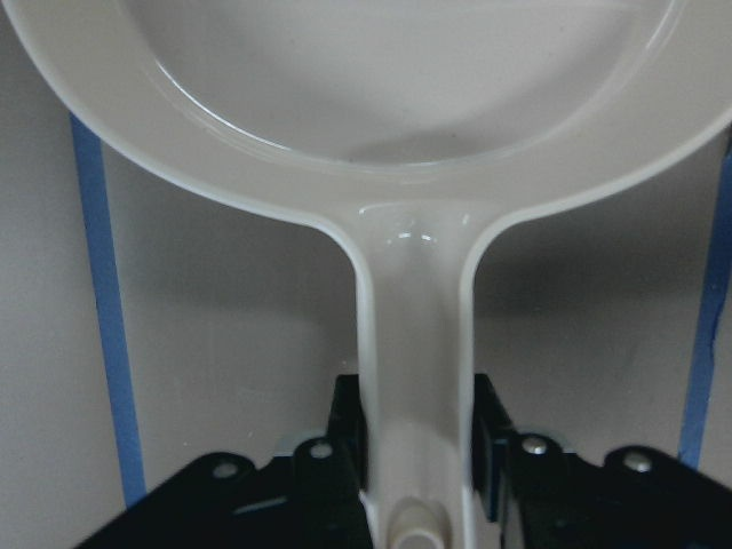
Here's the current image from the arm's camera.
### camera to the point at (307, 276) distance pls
0.206 m

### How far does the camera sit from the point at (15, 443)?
0.220 m

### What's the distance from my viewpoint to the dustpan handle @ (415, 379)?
0.142 m

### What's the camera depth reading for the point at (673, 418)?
0.223 m

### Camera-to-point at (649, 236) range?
0.205 m

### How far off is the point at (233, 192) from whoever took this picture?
0.145 m

